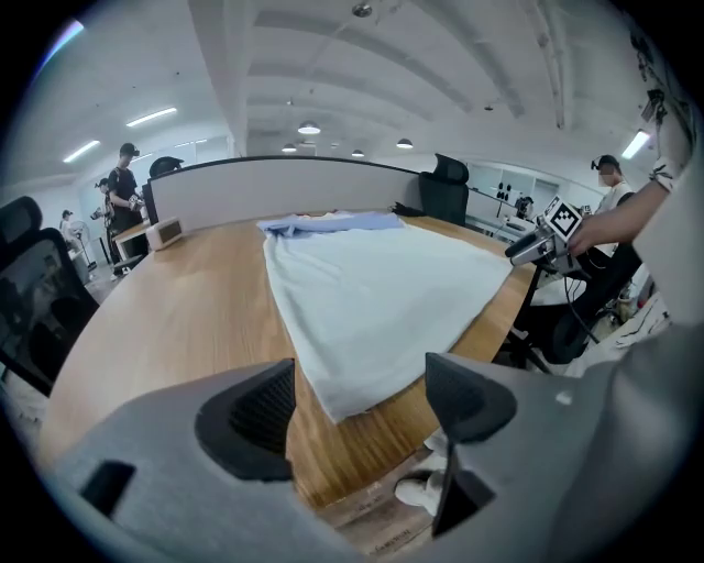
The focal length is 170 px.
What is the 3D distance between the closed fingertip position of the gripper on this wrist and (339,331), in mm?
53

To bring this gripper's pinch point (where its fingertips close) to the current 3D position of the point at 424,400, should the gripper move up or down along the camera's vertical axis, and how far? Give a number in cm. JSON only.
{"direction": "down", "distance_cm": 3.6}

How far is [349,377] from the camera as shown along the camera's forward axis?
114 millimetres

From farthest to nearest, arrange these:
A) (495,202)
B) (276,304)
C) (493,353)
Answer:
(495,202) > (276,304) > (493,353)

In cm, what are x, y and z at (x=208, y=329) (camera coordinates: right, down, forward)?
(-16.1, 5.5, 13.8)

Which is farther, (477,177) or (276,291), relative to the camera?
(477,177)

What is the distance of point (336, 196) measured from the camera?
2.513ft

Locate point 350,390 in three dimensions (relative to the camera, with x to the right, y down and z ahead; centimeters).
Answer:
(-0.6, 8.0, 10.5)

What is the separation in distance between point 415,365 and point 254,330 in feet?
0.509

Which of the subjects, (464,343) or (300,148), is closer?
(464,343)

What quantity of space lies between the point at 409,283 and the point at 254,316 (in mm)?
209

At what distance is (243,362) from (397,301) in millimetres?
174

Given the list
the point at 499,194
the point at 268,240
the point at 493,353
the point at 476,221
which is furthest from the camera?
the point at 499,194

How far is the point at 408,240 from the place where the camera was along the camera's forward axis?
41.7 cm

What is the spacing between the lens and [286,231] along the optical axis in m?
0.379

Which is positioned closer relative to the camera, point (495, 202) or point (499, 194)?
point (495, 202)

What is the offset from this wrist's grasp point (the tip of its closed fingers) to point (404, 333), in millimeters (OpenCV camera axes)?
(37, 2, 47)

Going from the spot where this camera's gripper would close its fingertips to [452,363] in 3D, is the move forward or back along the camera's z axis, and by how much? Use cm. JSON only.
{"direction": "back", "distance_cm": 4.3}

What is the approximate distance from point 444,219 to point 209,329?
4.122ft

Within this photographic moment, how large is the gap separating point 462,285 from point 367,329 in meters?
0.185

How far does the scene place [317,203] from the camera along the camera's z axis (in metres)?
0.736

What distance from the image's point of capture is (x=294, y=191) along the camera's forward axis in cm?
65.5

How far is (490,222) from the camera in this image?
1.144 m

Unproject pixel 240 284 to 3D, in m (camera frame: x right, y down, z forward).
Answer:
(-0.173, 0.009, 0.214)

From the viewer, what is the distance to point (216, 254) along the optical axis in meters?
0.297

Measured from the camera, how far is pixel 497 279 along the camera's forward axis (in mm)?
270

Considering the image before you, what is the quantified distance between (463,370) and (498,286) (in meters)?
0.283
